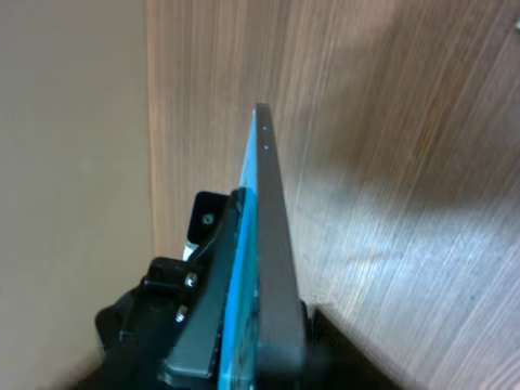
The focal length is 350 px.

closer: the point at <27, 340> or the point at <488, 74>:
the point at <488, 74>
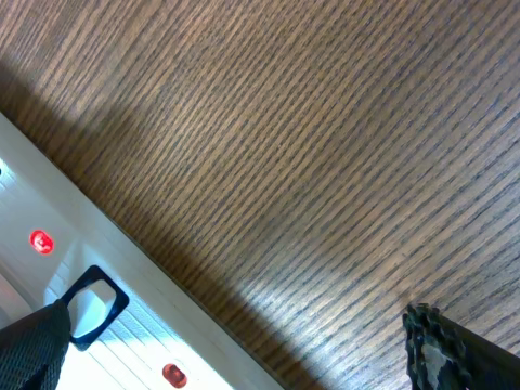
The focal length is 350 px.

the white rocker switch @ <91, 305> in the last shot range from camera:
9.5cm
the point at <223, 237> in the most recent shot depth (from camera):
10.8cm
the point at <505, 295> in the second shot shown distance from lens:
9.5cm
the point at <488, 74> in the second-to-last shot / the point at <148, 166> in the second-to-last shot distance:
47.7cm
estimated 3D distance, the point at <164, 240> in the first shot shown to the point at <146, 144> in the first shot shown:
19.1cm
